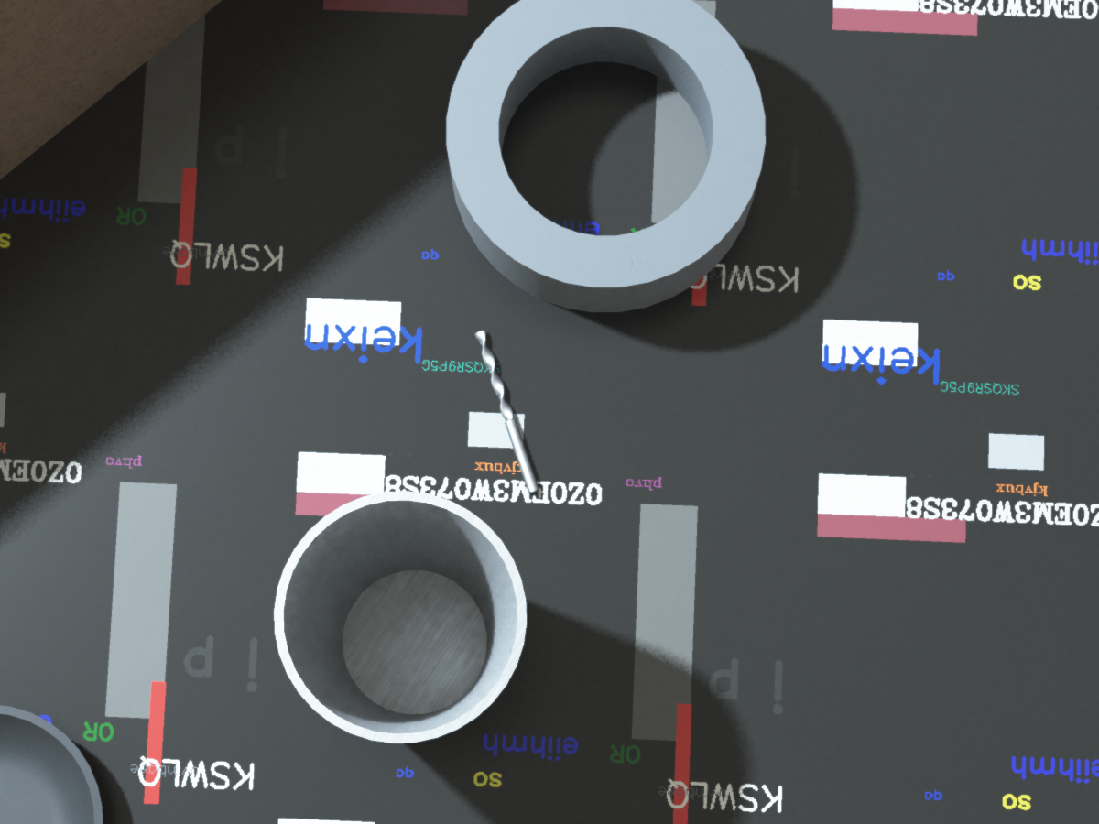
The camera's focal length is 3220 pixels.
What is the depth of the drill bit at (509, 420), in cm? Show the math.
Physical size ≈ 6.2 cm
Opposite edges: (479, 331), (534, 493)
Size in pixels = √((534 − 479)² + (493 − 331)²) = 171 px
Distance from the camera = focal length × physical size / size in pixels = 3220 × 6.2 / 171 = 116.7 cm
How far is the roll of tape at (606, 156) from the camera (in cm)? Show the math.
Physical size ≈ 11.1 cm
Opposite edges: (448, 156), (763, 156)
Size in pixels = 763 − 448 = 315 px
Distance from the camera = focal length × physical size / size in pixels = 3220 × 11.1 / 315 = 113.5 cm
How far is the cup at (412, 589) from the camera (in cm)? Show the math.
Physical size ≈ 8.2 cm
Opposite edges: (343, 729), (456, 504)
Size in pixels = √((456 − 343)² + (729 − 504)²) = 252 px
Distance from the camera = focal length × physical size / size in pixels = 3220 × 8.2 / 252 = 104.8 cm
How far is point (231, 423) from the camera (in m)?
1.17
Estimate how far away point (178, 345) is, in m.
1.18
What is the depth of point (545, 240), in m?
1.13
